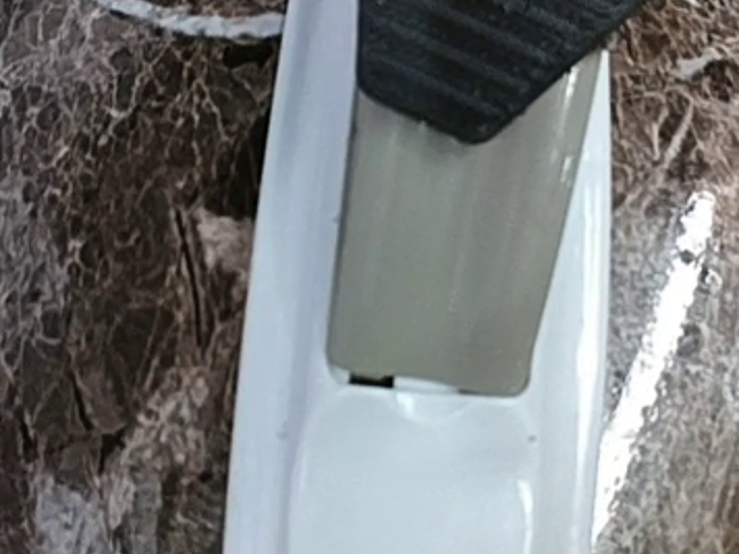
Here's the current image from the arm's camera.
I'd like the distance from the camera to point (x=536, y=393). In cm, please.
8.5 cm, roughly.
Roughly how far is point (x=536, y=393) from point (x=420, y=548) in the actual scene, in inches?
It's about 0.9 in.
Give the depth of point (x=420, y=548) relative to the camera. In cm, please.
8.1 cm.
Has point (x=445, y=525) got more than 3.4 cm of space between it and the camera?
Yes
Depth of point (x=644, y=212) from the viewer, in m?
0.110 m or so.
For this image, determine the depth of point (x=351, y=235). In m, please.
It's 0.077 m away.
